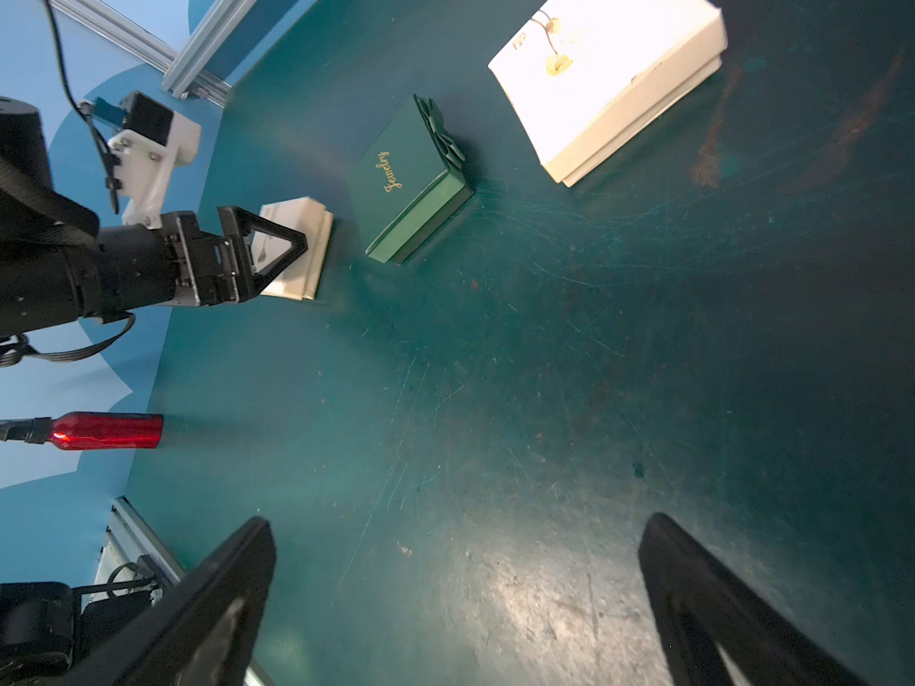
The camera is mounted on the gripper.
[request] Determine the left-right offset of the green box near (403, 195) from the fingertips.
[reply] It's 1.4 inches to the left.
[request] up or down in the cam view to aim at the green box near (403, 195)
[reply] Direction: up.
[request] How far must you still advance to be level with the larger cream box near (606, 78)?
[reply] About 6.0 inches along the axis.
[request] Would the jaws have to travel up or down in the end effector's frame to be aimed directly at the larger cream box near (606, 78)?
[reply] Go up.
